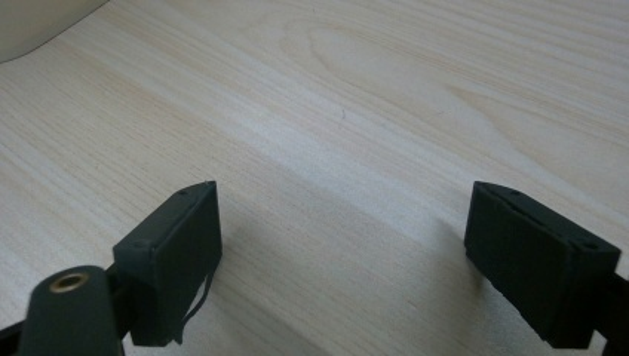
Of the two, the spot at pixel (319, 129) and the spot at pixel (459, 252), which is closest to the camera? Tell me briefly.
The spot at pixel (459, 252) is in front.

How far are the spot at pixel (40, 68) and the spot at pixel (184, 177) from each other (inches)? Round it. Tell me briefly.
5 in

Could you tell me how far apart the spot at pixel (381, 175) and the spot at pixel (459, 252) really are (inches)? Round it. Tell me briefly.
It's about 2 in.

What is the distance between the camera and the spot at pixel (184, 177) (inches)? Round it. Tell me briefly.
It's about 6 in away.

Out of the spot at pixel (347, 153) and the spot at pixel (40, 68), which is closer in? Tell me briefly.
The closer one is the spot at pixel (347, 153).

